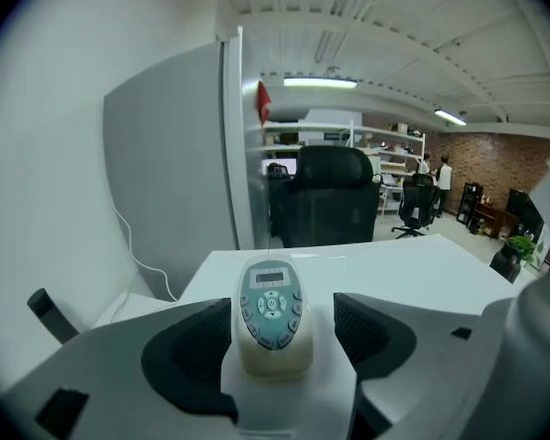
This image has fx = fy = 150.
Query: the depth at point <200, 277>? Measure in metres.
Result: 0.189 metres.
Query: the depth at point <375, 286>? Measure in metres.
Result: 0.145 metres.
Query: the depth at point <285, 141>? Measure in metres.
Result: 3.500 metres.
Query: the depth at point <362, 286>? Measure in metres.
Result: 0.149 metres.
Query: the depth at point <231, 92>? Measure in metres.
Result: 0.303 metres.
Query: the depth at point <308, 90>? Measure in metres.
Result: 2.626 metres.
